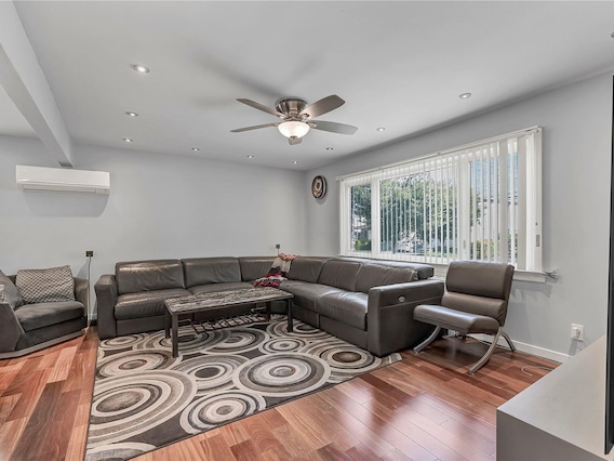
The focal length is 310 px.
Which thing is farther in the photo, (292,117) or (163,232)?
(163,232)

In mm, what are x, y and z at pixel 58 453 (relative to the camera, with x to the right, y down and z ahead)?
(-1387, 1252, 1789)

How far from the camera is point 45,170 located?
13.0 feet

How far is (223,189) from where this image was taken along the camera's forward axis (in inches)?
213

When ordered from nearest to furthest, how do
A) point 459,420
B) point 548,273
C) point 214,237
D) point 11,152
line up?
point 459,420
point 548,273
point 11,152
point 214,237

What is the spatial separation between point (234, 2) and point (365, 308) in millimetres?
2686

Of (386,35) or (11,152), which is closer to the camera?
(386,35)

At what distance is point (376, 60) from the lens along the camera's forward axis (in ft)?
7.35

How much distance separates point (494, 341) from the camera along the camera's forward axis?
2664mm

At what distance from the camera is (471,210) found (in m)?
3.33

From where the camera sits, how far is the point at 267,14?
5.88 feet

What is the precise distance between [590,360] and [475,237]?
2426mm

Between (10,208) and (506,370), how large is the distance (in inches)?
227

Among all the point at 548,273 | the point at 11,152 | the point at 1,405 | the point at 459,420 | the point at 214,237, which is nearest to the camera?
the point at 459,420

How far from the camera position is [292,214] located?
615 centimetres

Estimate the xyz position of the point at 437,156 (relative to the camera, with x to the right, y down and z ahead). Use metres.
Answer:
(1.60, -0.90, 3.68)

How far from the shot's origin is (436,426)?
188cm

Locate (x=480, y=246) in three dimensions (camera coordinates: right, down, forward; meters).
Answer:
(1.90, 0.17, 3.26)

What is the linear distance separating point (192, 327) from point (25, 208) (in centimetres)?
263

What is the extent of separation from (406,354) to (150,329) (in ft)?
10.0

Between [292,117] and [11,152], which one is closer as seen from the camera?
[292,117]

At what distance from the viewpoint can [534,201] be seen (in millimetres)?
2830

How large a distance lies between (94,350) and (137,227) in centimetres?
190
